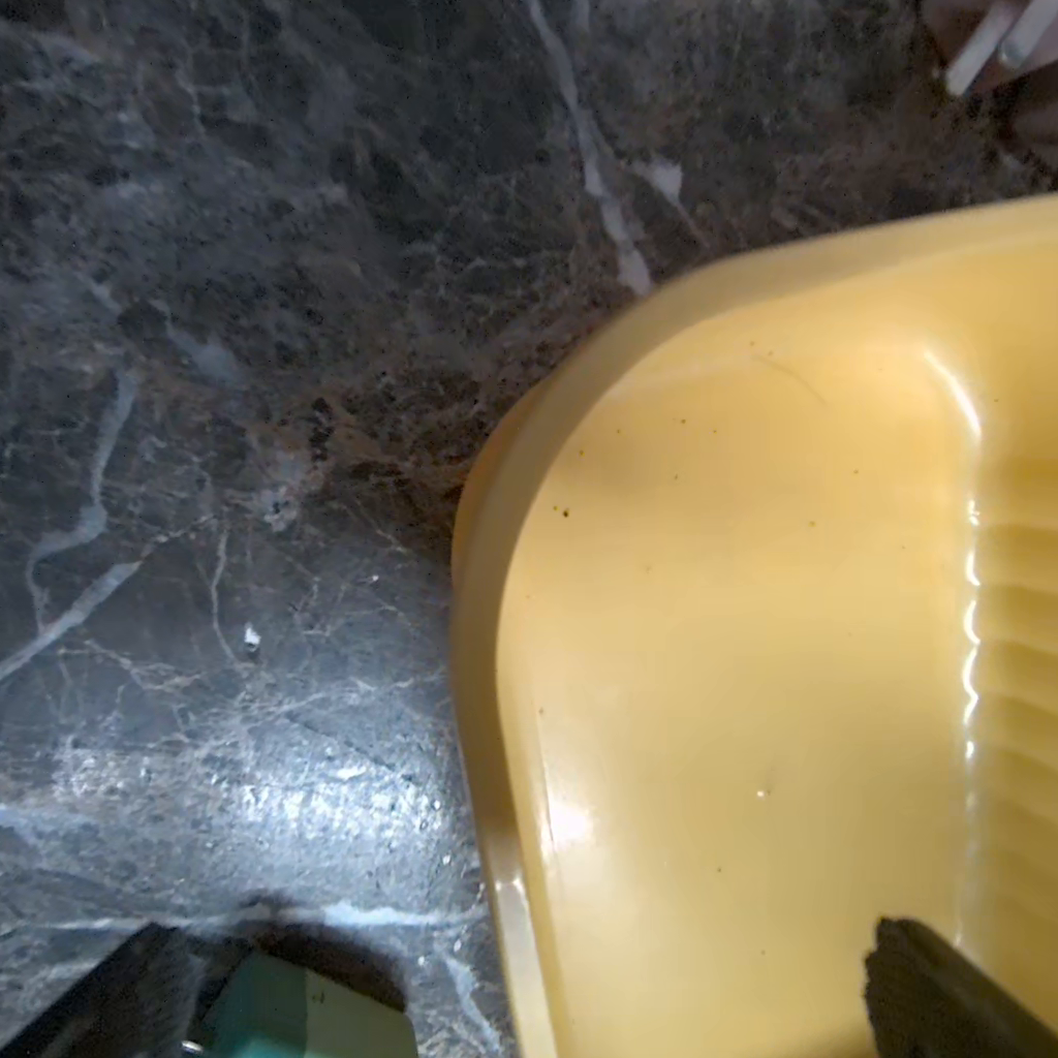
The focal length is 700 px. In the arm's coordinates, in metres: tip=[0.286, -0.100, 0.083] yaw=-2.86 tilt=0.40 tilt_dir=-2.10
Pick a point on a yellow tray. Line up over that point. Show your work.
Yellow tray: pixel (897, 531)
Where the gripper would land: (514, 938)
Error right in the image ≈ 0.120 m
Error up in the image ≈ 0.039 m
Image right, in the arm's axes = (cos(yaw), sin(yaw)) = (cos(-2.86), sin(-2.86)) = (-0.961, -0.278)
Image up, in the arm's axes = (-sin(yaw), cos(yaw)) = (0.278, -0.961)
Move = error right · image right + error up · image up = 0.120 · (-0.961, -0.278) + 0.039 · (0.278, -0.961) = (-0.104, -0.071) m
Target = tip + move = (0.286, -0.100) + (-0.104, -0.071) = (0.182, -0.171) m
Length of the move = √((-0.104)² + (-0.071)²) = 0.126 m
Already lined up (within 0.02 m)? 0.126 ≥ 0.02, so no
